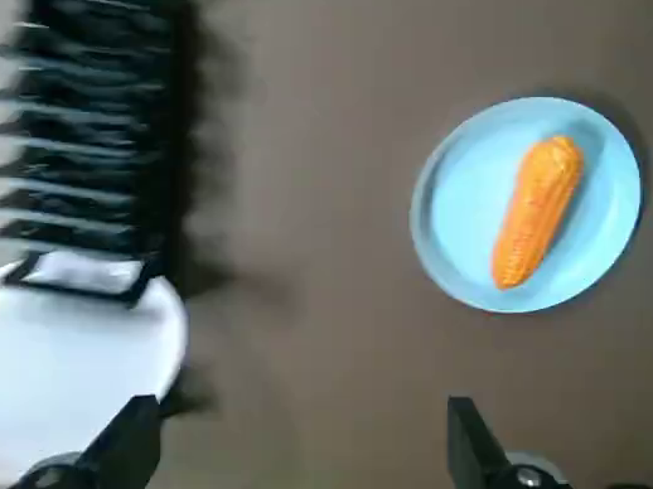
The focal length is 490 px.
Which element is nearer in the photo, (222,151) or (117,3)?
(117,3)

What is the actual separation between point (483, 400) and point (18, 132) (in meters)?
0.471

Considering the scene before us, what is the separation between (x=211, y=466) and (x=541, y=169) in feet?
1.462

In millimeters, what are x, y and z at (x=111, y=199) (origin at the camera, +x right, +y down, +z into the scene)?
(-158, -33, 359)

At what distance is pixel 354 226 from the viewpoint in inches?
16.76

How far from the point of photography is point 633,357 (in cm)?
47.0

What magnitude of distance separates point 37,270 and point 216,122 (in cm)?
18.7

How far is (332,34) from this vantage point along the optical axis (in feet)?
1.205

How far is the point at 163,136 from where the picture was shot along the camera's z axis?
37.7 cm

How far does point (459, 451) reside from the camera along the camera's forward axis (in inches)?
4.84

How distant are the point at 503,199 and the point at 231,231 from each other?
0.236 meters

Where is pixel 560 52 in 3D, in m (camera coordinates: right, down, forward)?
(0.180, -0.148, 0.367)

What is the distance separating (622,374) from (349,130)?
0.361 metres

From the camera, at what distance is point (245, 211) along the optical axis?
1.387ft

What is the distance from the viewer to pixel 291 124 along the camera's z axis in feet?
1.292

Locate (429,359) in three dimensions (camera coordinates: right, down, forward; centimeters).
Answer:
(10.0, 11.2, 47.6)

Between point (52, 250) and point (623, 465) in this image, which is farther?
point (623, 465)

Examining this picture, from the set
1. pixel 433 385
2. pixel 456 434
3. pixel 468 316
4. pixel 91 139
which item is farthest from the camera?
pixel 433 385

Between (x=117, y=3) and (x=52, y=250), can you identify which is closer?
(x=117, y=3)

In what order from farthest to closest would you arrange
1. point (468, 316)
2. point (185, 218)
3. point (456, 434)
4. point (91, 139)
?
point (468, 316), point (185, 218), point (91, 139), point (456, 434)

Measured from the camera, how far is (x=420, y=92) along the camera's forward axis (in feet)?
1.253

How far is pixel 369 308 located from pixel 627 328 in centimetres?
24.5

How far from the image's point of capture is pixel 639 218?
1.364 ft
